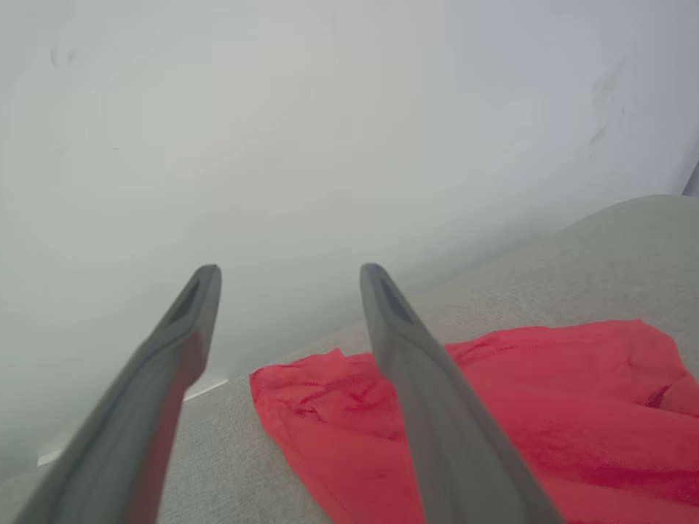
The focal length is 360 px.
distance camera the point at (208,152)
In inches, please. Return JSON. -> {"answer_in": 12.7}
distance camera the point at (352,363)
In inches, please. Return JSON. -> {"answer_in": 12.3}
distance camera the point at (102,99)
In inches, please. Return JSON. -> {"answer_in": 10.4}
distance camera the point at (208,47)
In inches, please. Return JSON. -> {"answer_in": 11.1}
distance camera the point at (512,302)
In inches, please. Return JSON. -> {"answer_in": 14.6}
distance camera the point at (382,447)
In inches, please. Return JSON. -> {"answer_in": 9.8}
